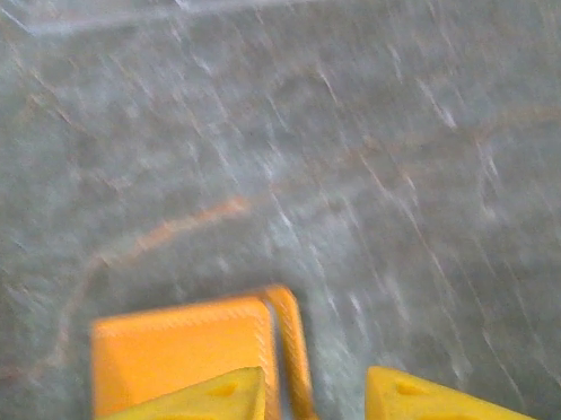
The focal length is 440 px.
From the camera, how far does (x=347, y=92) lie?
151 mm

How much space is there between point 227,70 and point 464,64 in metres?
0.089

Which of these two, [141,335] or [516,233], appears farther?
[141,335]

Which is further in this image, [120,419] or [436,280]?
[436,280]

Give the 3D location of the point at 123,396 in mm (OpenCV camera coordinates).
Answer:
(-50, 60, 144)

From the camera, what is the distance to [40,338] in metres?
0.195

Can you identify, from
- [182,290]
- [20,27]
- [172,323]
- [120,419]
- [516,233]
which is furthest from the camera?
[20,27]

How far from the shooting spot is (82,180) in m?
0.201

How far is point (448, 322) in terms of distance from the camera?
0.124 metres

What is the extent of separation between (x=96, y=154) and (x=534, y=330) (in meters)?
0.181

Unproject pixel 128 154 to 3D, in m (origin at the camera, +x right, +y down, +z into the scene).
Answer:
(-0.064, -0.023, 0.191)

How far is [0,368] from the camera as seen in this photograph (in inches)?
7.99

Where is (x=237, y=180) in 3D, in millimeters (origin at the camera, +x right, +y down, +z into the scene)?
(-16, -11, 164)

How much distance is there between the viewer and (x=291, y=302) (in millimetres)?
139

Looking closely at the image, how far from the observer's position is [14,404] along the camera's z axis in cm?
19.5

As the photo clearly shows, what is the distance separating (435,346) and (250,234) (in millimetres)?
72

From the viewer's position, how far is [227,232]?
163mm

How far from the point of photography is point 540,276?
0.115 m

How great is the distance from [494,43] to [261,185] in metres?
0.089

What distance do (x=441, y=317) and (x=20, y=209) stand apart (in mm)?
194

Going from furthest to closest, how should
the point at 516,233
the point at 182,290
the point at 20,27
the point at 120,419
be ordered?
the point at 20,27
the point at 182,290
the point at 516,233
the point at 120,419

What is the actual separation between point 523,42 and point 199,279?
13.3 centimetres

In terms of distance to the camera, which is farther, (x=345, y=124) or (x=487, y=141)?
(x=345, y=124)
